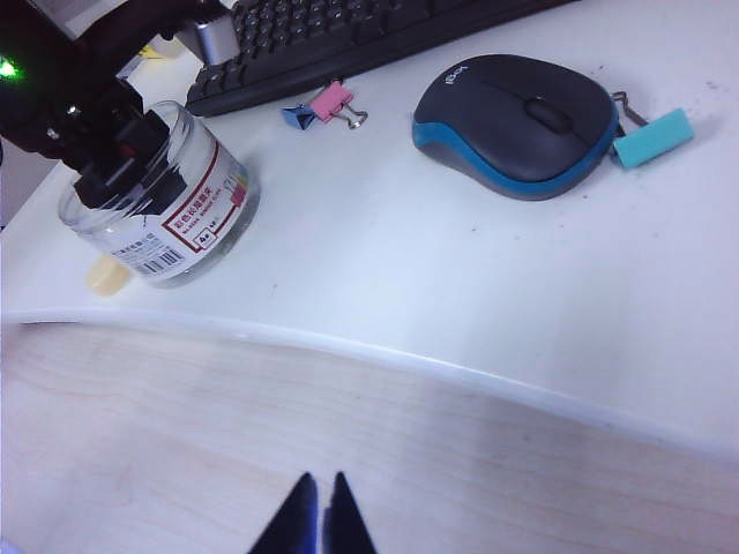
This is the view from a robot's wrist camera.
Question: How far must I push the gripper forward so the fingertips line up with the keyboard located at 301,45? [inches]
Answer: 14.1 in.

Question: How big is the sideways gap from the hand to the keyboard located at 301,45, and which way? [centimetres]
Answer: 5.3 cm to the left.

